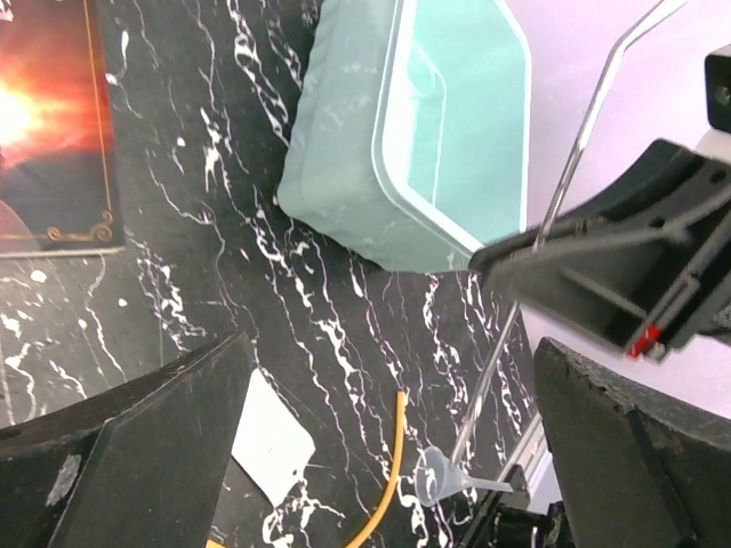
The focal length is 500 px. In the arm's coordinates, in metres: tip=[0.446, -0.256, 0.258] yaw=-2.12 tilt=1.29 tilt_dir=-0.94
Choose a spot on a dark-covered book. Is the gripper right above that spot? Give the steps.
Dark-covered book: at (18, 193)
Spot straight below the gripper: (71, 360)
Gap right in the image ≈ -0.042 m
Gap up in the image ≈ 0.088 m
Image right, in the arm's axes = (cos(yaw), sin(yaw)) = (cos(-2.12), sin(-2.12)) = (-0.522, -0.853)
Image up, in the arm's axes = (-sin(yaw), cos(yaw)) = (0.853, -0.522)
Move = gap right * image right + gap up * image up = -0.042 * (-0.522, -0.853) + 0.088 * (0.853, -0.522) = (0.097, -0.010) m
Target = tip + move = (0.446, -0.256) + (0.097, -0.010) = (0.543, -0.266) m
Length of the move = sqrt(0.097^2 + (-0.010)^2) = 0.098 m
Lined up (within 0.02 m)? 0.098 >= 0.02, so no
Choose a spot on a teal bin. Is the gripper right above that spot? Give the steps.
Teal bin: at (372, 162)
Spot straight below the gripper: (71, 360)
Gap right in the image ≈ 0.109 m
Gap up in the image ≈ 0.126 m
Image right, in the arm's axes = (cos(yaw), sin(yaw)) = (cos(-2.12), sin(-2.12)) = (-0.522, -0.853)
Image up, in the arm's axes = (-sin(yaw), cos(yaw)) = (0.853, -0.522)
Move = gap right * image right + gap up * image up = 0.109 * (-0.522, -0.853) + 0.126 * (0.853, -0.522) = (0.051, -0.159) m
Target = tip + move = (0.446, -0.256) + (0.051, -0.159) = (0.497, -0.415) m
Length of the move = sqrt(0.051^2 + (-0.159)^2) = 0.167 m
Lined up (within 0.02 m)? 0.167 >= 0.02, so no
